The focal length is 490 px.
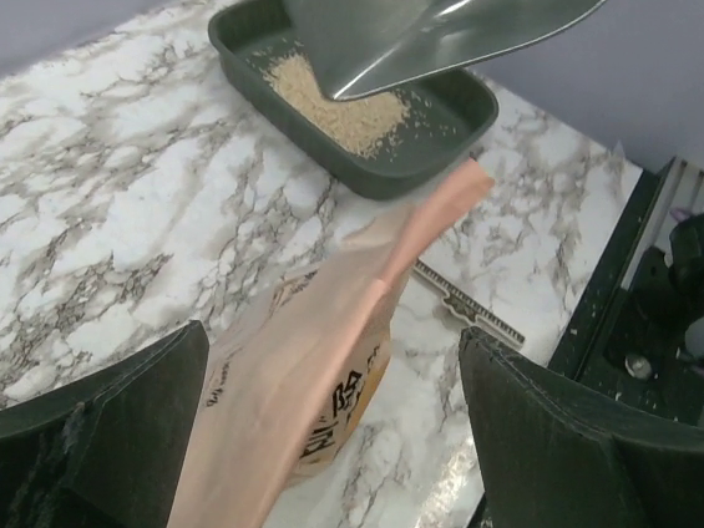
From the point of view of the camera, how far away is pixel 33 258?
0.468 meters

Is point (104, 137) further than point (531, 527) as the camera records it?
Yes

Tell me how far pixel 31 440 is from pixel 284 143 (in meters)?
0.574

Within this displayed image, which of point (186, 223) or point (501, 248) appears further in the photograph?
point (501, 248)

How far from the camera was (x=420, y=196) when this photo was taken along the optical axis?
61.1 cm

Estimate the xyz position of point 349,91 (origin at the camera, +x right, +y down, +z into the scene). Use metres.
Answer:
(-0.001, -0.059, 0.170)

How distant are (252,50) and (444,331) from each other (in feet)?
1.566

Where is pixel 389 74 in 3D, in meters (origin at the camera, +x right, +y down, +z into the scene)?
(0.013, -0.067, 0.173)

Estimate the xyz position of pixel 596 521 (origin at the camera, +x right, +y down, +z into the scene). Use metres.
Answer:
(0.034, 0.036, 0.067)

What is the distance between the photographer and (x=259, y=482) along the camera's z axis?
0.147 m

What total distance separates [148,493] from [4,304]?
428 mm

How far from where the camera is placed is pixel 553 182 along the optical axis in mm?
672

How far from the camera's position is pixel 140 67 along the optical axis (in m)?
0.641

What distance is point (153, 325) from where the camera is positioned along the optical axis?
1.490 feet

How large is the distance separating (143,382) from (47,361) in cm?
38.7

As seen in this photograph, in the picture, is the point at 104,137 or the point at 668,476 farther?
the point at 104,137

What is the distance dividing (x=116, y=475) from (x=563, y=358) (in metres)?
0.513

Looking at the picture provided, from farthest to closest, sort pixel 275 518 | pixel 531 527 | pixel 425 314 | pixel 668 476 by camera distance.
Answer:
pixel 425 314 > pixel 275 518 > pixel 531 527 > pixel 668 476

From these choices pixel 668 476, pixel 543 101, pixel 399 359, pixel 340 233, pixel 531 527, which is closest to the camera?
pixel 668 476

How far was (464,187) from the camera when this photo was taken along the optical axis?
0.648 feet

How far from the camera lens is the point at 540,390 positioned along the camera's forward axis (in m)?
0.094

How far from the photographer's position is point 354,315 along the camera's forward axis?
7.06 inches

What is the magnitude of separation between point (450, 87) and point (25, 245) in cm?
55.9
